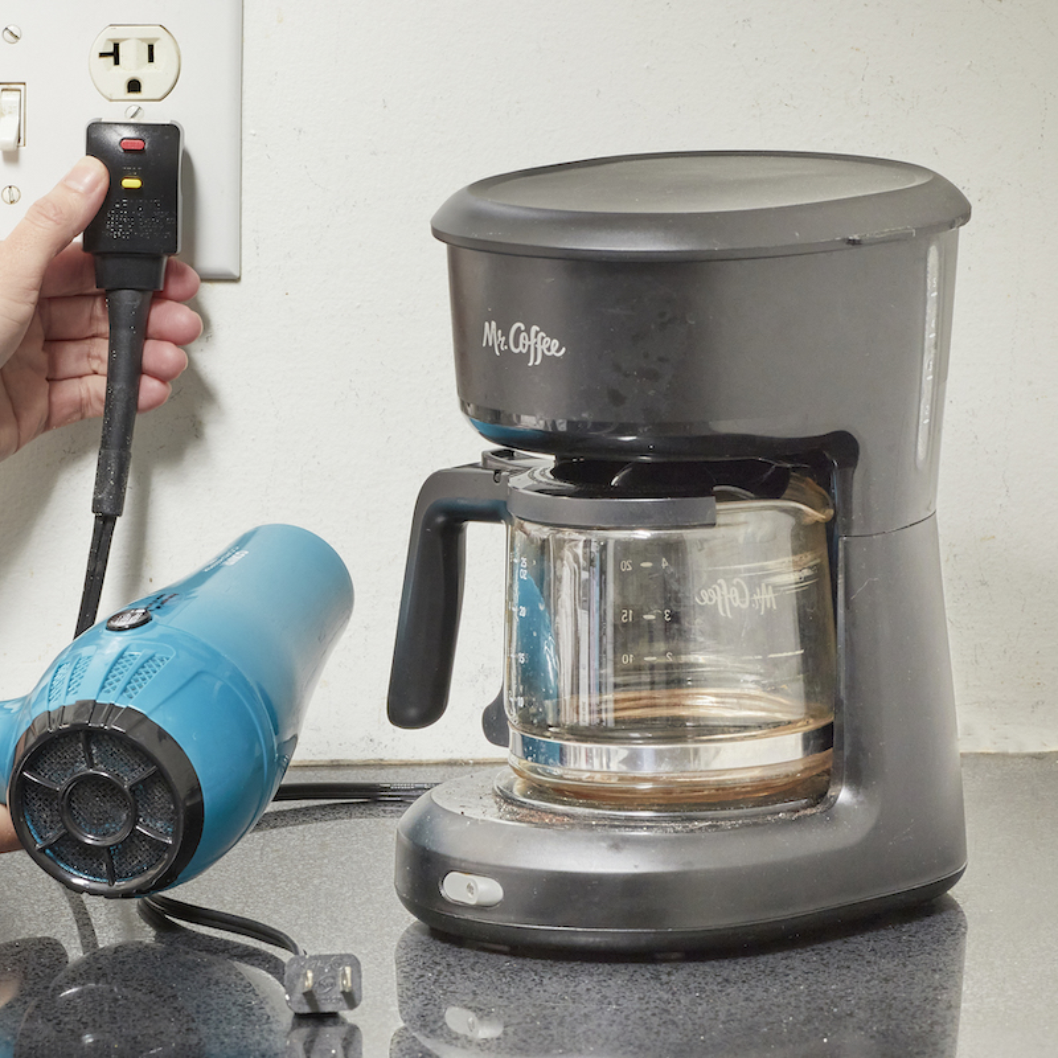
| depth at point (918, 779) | 823 mm |
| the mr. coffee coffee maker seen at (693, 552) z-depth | 822 mm |
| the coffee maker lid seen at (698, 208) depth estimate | 767 mm |
